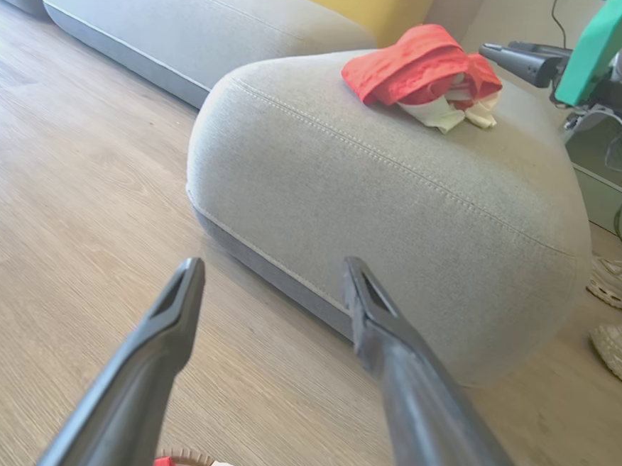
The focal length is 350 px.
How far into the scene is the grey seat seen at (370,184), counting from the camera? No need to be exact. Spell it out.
four hundred twenty-nine millimetres
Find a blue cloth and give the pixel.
not found
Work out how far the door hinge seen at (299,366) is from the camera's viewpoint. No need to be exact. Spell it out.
door hinge not found
